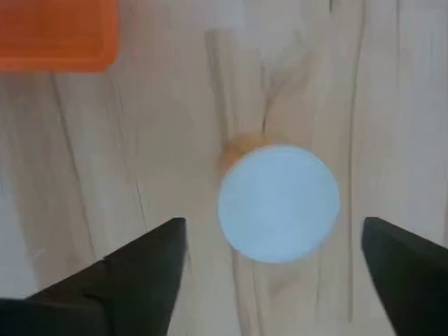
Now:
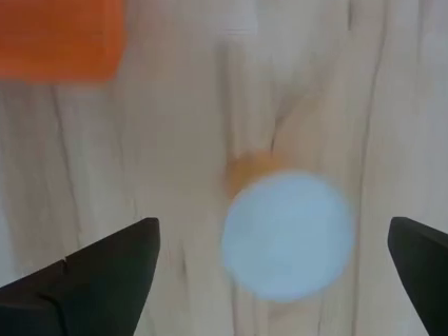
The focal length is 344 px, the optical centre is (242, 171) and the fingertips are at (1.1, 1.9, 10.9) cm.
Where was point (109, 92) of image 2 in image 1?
[108, 82]
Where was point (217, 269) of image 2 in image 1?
[217, 245]
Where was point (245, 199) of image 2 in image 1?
[236, 174]
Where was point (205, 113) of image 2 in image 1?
[198, 98]
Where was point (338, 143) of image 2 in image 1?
[326, 122]
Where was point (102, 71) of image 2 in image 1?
[101, 64]
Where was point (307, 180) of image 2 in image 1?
[295, 154]
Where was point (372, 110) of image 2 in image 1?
[356, 89]
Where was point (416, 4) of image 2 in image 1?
out of view
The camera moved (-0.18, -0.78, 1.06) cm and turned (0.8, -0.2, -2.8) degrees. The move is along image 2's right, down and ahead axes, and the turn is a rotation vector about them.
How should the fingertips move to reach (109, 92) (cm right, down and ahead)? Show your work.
Same point in image 1: (108, 82)
Lens distortion: small
Corrected for the turn = (108, 82) rotated by (-0.8, 0.2, 2.8) degrees = (114, 81)
Shift in y = 81 − 92 = -11 px
Pixels from centre = 81 − 171 = -90 px
Depth = (focal length × move down − pixels from centre × move ahead) ÷ shift = (344 × (-0.78) − (-90) × 1.06) ÷ (-11) = (-268.32 − (-95.4)) ÷ (-11) = -172.92 ÷ (-11) = 15.7 cm
Right of the camera = (x − centre x) × depth ÷ focal length = (109 − 242) × 15.7 ÷ 344 = -6.1 cm
Down from the camera = (y − centre y) × depth ÷ focal length = (92 − 171) × 15.7 ÷ 344 = -3.6 cm
Offset = (right, down, depth) − fingertips = (-6.1, -3.6, 15.7) − (1.1, 1.9, 10.9) = (-7.2, -5.5, 4.8) cm
If I closed now, would that point be between the fingertips? no
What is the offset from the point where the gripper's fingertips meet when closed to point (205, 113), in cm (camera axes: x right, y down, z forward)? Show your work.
Same point in image 1: (198, 98)
Lens distortion: small
Corrected for the turn = (198, 98) rotated by (-0.8, 0.2, 2.8) degrees = (203, 101)
Shift in y = 101 − 113 = -12 px
Pixels from centre = 101 − 171 = -70 px
Depth = (focal length × move down − pixels from centre × move ahead) ÷ shift = (344 × (-0.78) − (-70) × 1.06) ÷ (-12) = (-268.32 − (-74.2)) ÷ (-12) = -194.12 ÷ (-12) = 16.2 cm
Right of the camera = (x − centre x) × depth ÷ focal length = (205 − 242) × 16.2 ÷ 344 = -1.7 cm
Down from the camera = (y − centre y) × depth ÷ focal length = (113 − 171) × 16.2 ÷ 344 = -2.7 cm
Offset = (right, down, depth) − fingertips = (-1.7, -2.7, 16.2) − (1.1, 1.9, 10.9) = (-2.8, -4.6, 5.3) cm
If I closed now, would that point be between the fingertips? no
